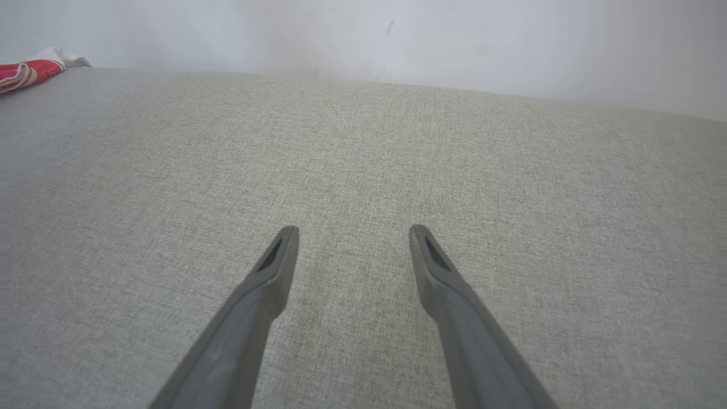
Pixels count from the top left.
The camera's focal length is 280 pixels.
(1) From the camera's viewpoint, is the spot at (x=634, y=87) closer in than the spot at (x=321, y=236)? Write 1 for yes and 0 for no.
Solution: 0
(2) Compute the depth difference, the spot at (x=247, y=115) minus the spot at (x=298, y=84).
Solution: Around -0.037 metres, I think.
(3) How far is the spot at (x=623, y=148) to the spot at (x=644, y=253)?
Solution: Around 0.094 metres, point to point.
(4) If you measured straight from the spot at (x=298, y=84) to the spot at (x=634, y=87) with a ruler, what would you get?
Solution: 0.412 metres
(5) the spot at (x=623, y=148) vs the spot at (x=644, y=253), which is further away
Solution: The spot at (x=623, y=148) is more distant.
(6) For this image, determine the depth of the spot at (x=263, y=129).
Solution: Roughly 0.213 metres.
